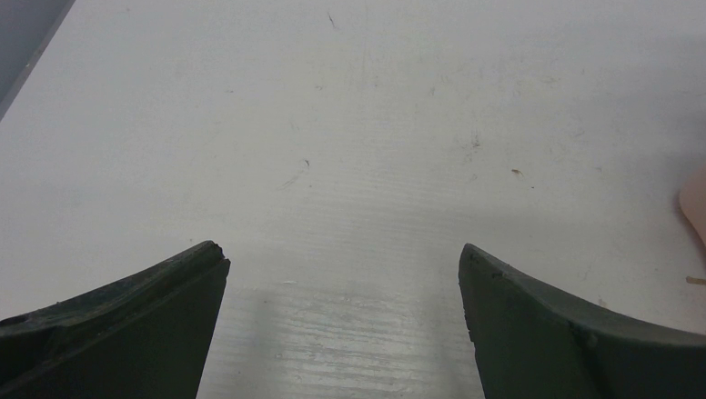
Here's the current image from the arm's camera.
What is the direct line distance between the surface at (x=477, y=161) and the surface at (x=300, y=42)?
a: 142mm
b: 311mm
a
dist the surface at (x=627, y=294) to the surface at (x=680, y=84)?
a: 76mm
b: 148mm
b
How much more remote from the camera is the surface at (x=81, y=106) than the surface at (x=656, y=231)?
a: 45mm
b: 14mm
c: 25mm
a
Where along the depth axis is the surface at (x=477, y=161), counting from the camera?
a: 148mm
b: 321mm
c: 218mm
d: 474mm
c
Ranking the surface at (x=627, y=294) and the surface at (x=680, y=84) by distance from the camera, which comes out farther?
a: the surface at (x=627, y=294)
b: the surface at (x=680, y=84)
b
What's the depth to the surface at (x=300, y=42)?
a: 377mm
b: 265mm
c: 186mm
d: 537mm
b
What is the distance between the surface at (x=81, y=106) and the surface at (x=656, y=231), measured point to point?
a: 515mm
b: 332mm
b
